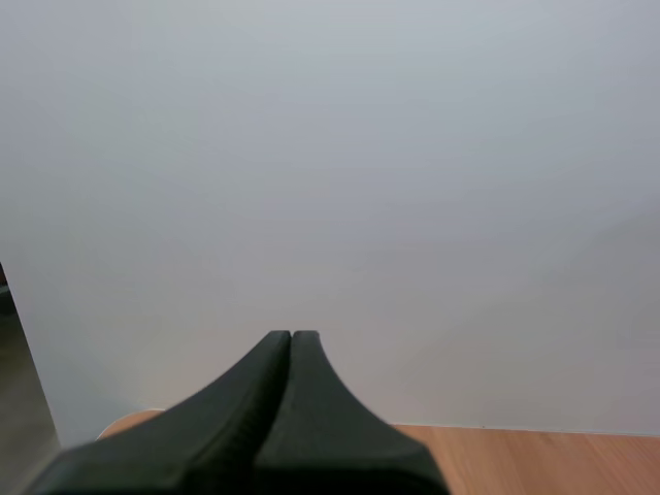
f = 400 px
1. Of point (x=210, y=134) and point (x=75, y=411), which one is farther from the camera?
point (x=75, y=411)
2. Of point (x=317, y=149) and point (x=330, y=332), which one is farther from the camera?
point (x=330, y=332)
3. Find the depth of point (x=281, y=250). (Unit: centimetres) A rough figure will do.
44 centimetres
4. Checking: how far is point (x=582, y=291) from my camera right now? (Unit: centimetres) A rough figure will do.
41 centimetres
